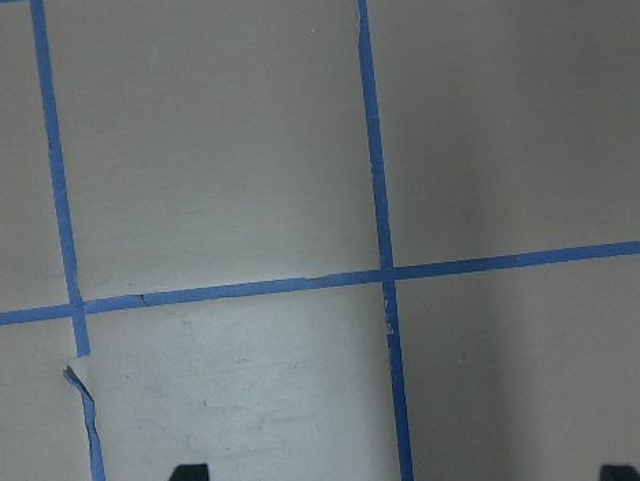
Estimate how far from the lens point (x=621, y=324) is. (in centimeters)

49.0 centimeters

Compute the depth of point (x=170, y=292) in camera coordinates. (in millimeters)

497 millimeters

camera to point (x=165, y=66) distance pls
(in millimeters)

486 millimeters

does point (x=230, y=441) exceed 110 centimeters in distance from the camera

no

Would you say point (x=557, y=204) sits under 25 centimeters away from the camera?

no

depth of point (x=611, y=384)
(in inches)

19.4 inches

